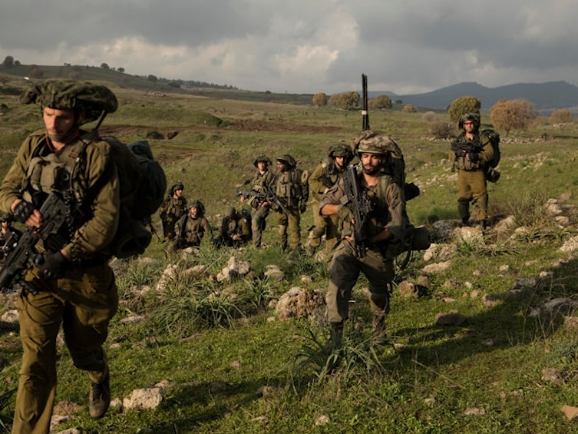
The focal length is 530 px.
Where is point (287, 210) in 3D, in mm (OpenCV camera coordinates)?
(-32, -139, 10602)

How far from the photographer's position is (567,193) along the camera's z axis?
10.6 m

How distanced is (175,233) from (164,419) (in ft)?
26.6

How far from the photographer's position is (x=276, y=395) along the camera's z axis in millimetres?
3896

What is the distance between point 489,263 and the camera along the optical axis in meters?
7.00

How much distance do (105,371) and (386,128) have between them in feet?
140

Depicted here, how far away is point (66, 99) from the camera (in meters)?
3.10

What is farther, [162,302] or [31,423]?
[162,302]

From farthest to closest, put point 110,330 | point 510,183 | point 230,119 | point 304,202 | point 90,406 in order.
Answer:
point 230,119, point 510,183, point 304,202, point 110,330, point 90,406

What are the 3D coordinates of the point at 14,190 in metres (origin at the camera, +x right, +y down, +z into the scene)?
(-1.78, -0.17, 3.39)

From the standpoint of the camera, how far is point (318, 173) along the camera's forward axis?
934 centimetres

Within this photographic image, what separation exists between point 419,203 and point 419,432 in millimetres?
11868

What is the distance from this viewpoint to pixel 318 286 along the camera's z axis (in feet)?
23.2

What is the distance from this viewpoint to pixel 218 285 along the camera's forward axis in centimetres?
722

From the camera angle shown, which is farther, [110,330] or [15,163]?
[110,330]

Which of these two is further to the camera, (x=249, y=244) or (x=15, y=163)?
(x=249, y=244)

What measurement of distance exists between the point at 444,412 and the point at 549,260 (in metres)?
4.06

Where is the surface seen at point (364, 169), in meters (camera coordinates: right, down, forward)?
(0.66, -0.42, 4.60)

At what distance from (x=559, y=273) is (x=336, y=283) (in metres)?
3.24

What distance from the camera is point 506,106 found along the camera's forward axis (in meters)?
42.7

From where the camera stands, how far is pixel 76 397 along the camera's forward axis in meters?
4.25

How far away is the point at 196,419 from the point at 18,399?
1.19 metres

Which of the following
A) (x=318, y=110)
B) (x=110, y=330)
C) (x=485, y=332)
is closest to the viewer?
(x=485, y=332)
